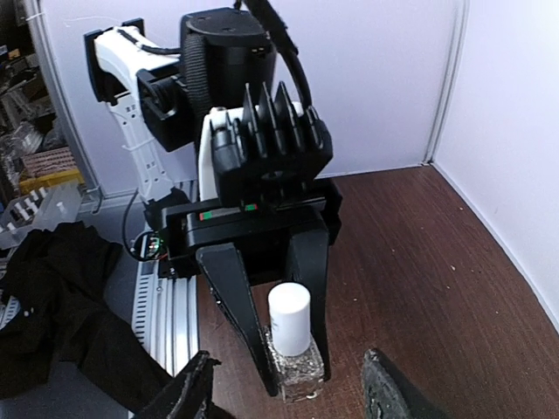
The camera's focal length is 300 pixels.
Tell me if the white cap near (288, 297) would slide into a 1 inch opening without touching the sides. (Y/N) Y
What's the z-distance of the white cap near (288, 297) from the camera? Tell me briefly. 4.2 inches, roughly.
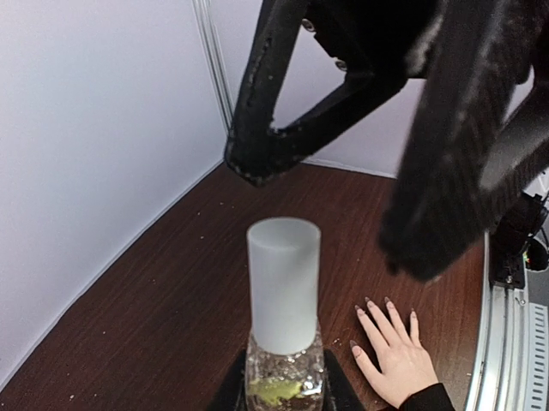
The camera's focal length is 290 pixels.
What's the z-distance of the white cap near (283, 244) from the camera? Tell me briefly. 2.3 inches, roughly.
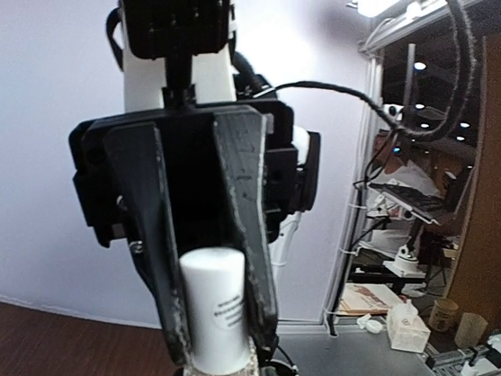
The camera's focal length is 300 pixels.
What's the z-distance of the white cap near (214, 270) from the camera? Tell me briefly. 2.6 inches, roughly.
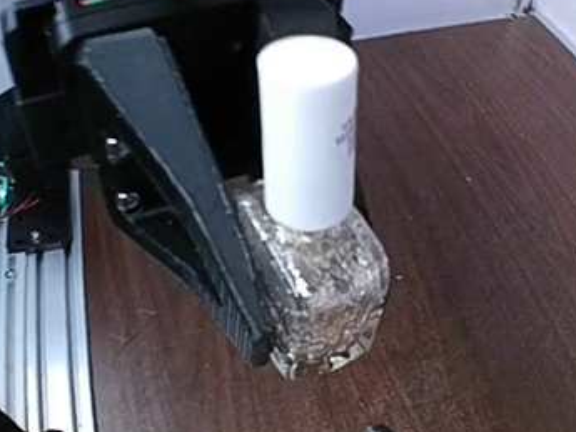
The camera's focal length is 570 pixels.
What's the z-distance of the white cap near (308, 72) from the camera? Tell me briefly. 3.3 inches, roughly.
